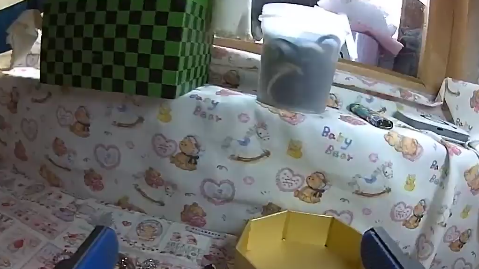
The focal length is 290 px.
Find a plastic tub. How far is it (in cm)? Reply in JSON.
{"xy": [303, 39], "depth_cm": 25.4}
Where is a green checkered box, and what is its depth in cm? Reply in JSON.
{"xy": [121, 25], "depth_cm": 23.3}
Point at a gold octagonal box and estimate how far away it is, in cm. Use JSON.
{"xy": [298, 265], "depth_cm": 26.2}
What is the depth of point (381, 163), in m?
0.26
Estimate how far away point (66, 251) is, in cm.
22.0
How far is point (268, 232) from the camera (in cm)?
28.7
